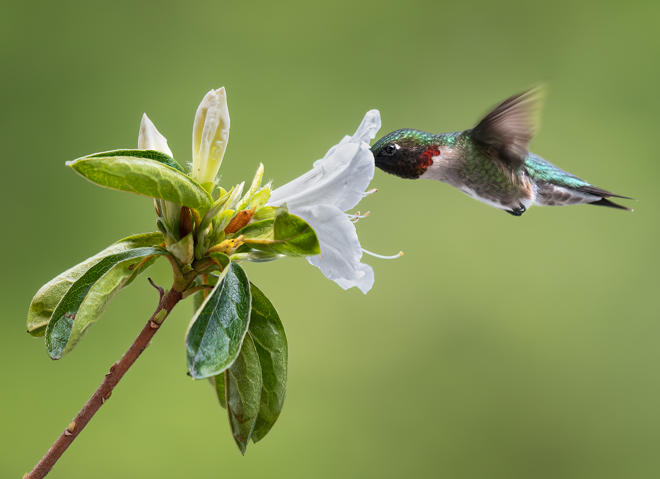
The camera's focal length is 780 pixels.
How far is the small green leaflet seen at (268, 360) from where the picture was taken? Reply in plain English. The range from the camera to the small green leaflet seen at (268, 360) is 7.8 in.
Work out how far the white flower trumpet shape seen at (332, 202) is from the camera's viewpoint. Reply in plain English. In camera coordinates, the white flower trumpet shape seen at (332, 202) has a depth of 7.4 in.
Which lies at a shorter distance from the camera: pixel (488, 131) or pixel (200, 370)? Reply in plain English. Of pixel (488, 131) and pixel (200, 370), the lower depth value goes to pixel (200, 370).
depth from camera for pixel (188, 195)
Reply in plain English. Pixel (188, 195) has a depth from the camera of 6.9 in.
